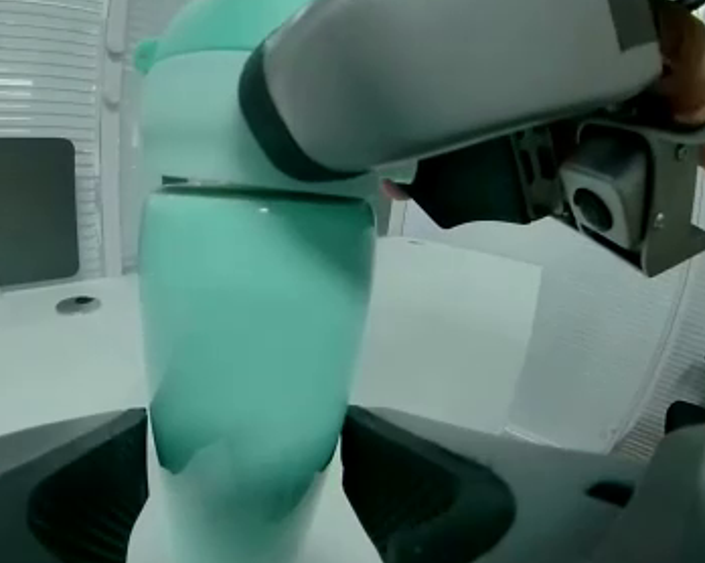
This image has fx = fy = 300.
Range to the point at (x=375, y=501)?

7.7 cm.

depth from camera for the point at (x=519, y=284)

83.0 cm.

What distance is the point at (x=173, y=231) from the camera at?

5.1 cm.

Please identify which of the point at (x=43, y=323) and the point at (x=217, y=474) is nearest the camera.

The point at (x=217, y=474).

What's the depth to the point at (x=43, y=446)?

3.9 cm.

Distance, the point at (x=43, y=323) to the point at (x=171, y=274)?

41.1 cm.

